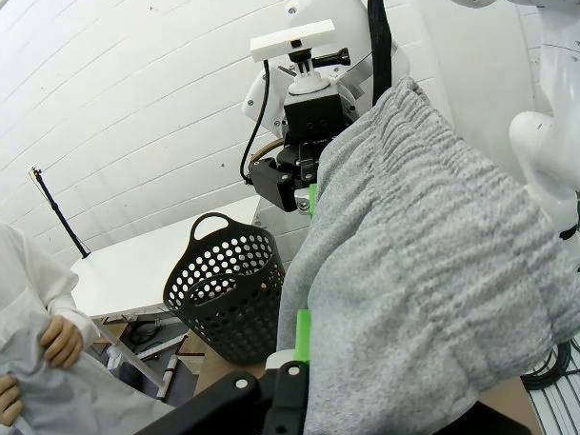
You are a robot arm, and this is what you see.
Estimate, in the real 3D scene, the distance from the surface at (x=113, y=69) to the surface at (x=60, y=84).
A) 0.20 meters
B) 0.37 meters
B
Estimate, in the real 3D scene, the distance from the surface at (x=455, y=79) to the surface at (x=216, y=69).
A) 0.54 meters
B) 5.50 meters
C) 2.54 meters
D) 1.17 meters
D
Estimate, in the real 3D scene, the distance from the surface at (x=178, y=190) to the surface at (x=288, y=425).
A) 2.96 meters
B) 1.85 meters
B
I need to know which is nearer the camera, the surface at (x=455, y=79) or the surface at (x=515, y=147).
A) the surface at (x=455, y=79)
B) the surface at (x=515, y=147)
B
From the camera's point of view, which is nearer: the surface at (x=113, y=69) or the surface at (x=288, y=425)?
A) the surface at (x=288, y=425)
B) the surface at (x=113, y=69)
A
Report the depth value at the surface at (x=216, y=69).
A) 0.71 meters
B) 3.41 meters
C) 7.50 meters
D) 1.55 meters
D
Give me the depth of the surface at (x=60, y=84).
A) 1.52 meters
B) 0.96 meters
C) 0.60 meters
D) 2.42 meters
A
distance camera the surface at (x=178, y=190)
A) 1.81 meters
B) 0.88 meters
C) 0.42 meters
A
